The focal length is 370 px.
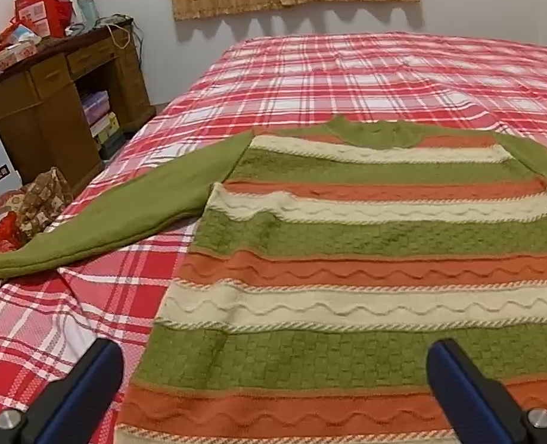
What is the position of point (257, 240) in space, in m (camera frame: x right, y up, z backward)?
(-0.014, -0.016, -0.315)

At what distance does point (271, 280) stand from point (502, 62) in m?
1.069

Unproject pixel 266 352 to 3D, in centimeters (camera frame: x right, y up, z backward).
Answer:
(-0.5, -8.9, -23.9)

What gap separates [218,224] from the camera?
0.331 meters

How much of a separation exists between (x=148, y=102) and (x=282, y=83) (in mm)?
1872

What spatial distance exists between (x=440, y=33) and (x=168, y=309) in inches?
94.98

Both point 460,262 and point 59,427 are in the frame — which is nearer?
point 59,427

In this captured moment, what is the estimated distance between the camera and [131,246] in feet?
1.116

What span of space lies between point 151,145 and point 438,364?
0.555 metres

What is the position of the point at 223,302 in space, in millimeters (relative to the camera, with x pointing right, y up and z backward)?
(-38, -61, -270)

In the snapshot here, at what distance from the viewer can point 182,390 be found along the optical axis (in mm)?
221

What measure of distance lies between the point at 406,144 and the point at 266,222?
0.812 feet

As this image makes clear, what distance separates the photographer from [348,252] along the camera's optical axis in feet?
0.981

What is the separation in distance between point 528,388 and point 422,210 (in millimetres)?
199

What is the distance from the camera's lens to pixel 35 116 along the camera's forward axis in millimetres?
1316

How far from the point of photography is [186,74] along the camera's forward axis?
2.297 meters

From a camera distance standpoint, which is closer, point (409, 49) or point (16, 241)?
point (409, 49)

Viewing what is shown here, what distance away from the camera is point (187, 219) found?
1.188ft

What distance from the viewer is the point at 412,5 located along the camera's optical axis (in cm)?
187.5

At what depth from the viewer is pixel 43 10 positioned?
1535 mm

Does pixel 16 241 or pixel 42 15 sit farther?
pixel 42 15

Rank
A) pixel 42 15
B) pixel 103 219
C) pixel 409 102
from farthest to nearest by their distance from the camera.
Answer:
pixel 42 15
pixel 409 102
pixel 103 219

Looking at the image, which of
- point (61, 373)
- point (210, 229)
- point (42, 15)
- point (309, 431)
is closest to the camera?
point (309, 431)
